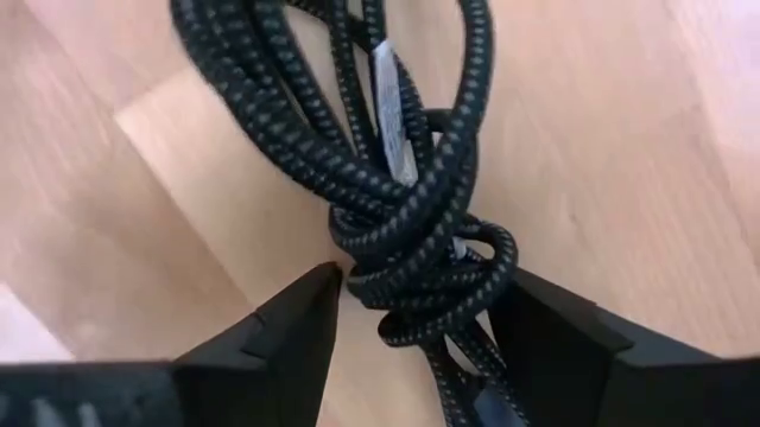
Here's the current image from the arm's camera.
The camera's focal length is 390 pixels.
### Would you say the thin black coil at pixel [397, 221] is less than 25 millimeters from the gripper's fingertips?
no

